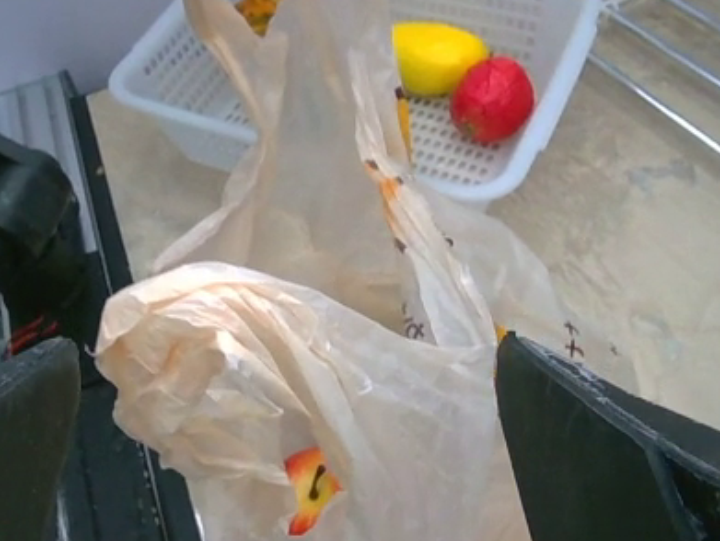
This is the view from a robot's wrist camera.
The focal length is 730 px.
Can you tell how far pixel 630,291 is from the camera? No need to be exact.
55cm
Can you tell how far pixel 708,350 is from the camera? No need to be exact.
52cm
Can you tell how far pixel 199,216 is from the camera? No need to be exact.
63cm
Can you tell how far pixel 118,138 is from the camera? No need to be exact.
69cm
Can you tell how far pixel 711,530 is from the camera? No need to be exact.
8cm
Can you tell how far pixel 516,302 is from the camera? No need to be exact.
39cm
